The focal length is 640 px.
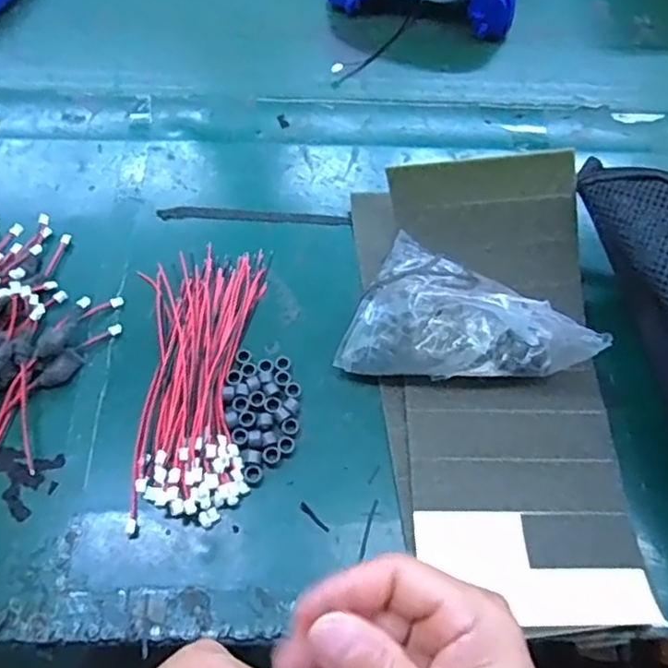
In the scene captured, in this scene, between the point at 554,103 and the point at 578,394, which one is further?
the point at 554,103

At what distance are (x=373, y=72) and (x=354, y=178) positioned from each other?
128 millimetres

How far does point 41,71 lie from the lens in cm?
53.1

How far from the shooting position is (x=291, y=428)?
384 millimetres

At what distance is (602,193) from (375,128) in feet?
0.644

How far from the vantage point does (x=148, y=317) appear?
0.416m

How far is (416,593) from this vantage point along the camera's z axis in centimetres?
24.8

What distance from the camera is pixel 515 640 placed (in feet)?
0.796

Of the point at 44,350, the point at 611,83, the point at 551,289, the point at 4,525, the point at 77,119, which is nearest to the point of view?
the point at 4,525

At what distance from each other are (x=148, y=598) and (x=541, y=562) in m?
0.207

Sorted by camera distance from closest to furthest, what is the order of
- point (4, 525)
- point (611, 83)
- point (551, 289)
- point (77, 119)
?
point (4, 525) → point (551, 289) → point (77, 119) → point (611, 83)

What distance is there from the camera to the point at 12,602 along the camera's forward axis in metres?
0.333

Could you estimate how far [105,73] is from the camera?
1.752 ft

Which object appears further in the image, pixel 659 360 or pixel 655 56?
pixel 655 56

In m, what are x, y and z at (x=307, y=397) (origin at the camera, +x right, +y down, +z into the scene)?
(-0.016, 0.038, 0.400)

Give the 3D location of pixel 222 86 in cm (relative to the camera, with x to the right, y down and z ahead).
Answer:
(-9.4, -20.9, 53.1)

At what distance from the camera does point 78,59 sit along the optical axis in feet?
1.776

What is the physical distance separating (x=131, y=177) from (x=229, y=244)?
99 mm

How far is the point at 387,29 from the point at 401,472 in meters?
0.419

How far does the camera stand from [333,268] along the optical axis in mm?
448

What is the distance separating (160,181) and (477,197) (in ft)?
0.760

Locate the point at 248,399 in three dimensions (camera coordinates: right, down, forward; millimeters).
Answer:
(-51, 39, 389)
